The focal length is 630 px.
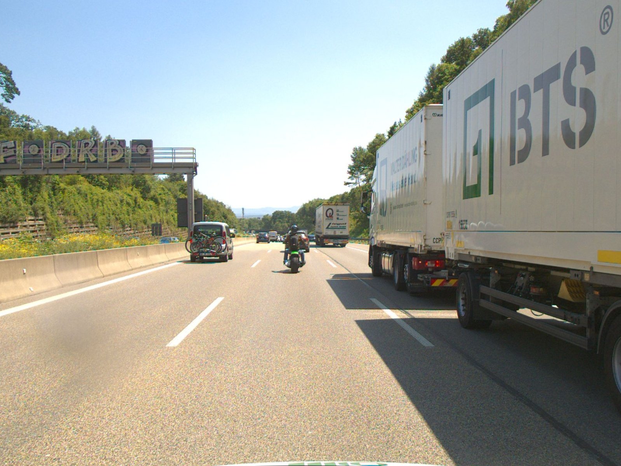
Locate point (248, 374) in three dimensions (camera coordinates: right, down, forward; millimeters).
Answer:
(-663, 1433, 6662)

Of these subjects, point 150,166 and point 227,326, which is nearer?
point 227,326

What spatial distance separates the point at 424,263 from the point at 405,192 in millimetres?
2429

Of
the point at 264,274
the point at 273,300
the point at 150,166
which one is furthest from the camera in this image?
the point at 150,166

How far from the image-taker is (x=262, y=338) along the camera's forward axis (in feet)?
29.2

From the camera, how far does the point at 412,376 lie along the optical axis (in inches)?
262

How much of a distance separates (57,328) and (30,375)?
3.28 m

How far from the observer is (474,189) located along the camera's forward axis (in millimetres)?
9566

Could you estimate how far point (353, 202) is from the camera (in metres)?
59.1

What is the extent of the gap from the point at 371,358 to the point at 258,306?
17.0 ft

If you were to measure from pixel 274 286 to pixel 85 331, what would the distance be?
26.2 ft

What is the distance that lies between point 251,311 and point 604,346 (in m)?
7.14

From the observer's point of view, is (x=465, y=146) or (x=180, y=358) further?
(x=465, y=146)

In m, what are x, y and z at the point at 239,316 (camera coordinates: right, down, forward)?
(-1.28, 1.43, 11.29)

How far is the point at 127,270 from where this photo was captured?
2219cm

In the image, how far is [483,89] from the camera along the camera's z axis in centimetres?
905

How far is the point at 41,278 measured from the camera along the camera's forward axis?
14968 mm

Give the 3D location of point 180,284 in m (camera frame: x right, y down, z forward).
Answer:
(-3.61, 1.37, 17.32)

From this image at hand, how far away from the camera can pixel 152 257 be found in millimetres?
26995

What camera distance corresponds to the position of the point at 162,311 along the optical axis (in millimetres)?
11738

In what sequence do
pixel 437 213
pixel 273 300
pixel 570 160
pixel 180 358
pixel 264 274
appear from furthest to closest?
pixel 264 274
pixel 273 300
pixel 437 213
pixel 180 358
pixel 570 160

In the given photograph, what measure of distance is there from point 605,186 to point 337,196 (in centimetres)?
5354

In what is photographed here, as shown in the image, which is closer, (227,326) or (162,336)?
(162,336)
